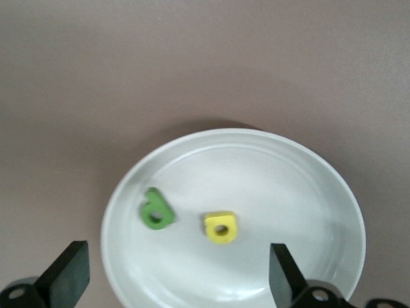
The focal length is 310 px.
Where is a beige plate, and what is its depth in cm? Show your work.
Location: (296, 177)
Opposite edges: (101, 228), (365, 228)
Size in pixels = 365 - 101 = 264 px
Real size ≈ 19.5 cm
Depth = focal length × real size / size in pixels = 310 × 19.5 / 264 = 22.9 cm
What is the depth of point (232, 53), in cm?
22.0
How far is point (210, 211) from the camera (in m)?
0.25
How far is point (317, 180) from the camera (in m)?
0.23
